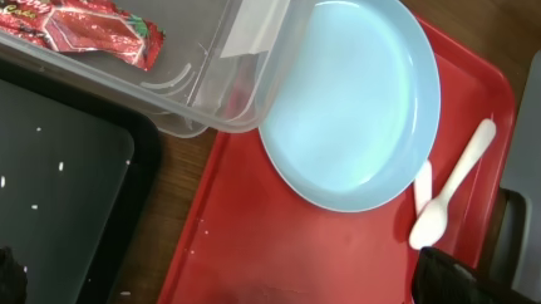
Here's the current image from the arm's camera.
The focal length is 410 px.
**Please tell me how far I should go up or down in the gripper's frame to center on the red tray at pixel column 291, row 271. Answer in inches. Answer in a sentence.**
The TCP, moving up or down in the end effector's frame to center on the red tray at pixel column 291, row 271, needs to go 7.0 inches down.

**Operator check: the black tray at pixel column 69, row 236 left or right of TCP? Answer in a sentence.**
Compared with the jaws, the black tray at pixel column 69, row 236 is off to the left.

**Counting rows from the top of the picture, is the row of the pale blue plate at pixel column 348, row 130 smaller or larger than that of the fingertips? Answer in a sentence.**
The row number is smaller for the pale blue plate at pixel column 348, row 130.

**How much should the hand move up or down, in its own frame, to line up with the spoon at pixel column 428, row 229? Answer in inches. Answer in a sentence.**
The up/down move of the end effector in its own frame that lines it up with the spoon at pixel column 428, row 229 is 6.8 inches down.

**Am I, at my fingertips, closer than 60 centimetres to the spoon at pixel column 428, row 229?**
Yes.

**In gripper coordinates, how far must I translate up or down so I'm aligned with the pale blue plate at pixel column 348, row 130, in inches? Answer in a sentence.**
The up/down move of the end effector in its own frame that lines it up with the pale blue plate at pixel column 348, row 130 is 3.3 inches down.

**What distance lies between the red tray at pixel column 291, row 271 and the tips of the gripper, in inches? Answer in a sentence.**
The Euclidean distance from the gripper fingertips to the red tray at pixel column 291, row 271 is 10.0 inches.

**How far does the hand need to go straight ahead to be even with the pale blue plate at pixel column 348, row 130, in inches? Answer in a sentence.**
Measured along the approach axis, the fingertips are short of the pale blue plate at pixel column 348, row 130 by 9.3 inches.

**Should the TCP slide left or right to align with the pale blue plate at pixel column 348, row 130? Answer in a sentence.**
In this image, the pale blue plate at pixel column 348, row 130 sits on the gripper's right.

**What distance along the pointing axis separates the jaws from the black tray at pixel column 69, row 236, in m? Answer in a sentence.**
The remaining forward travel before the fingers are even with the black tray at pixel column 69, row 236 is 0.134 metres.

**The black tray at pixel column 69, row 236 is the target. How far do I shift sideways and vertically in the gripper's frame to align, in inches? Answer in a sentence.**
The alignment correction needed for the black tray at pixel column 69, row 236 in the tool frame is 3.8 inches left and 4.3 inches down.

